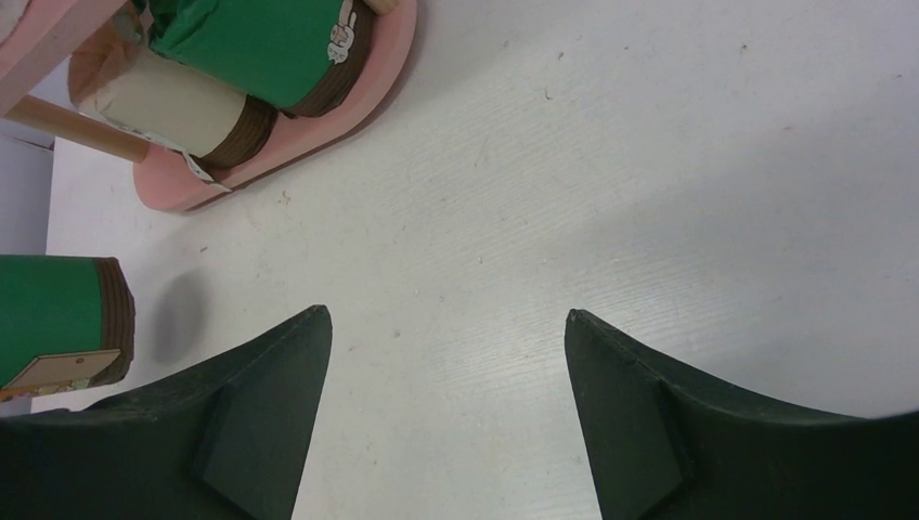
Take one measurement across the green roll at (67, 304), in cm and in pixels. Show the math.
Physical size: about 10.8 cm
Opposite edges: (67, 257), (67, 389)
Apparent size = 389 - 257 = 132 px
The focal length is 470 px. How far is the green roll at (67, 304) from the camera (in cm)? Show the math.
Depth = focal length * physical size / apparent size = 470 * 10.8 / 132 = 38.5 cm
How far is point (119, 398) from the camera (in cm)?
8.0
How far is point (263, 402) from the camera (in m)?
0.098
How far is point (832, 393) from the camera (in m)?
0.205
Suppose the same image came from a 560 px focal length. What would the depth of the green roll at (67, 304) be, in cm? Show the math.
Depth = focal length * physical size / apparent size = 560 * 10.8 / 132 = 45.8 cm
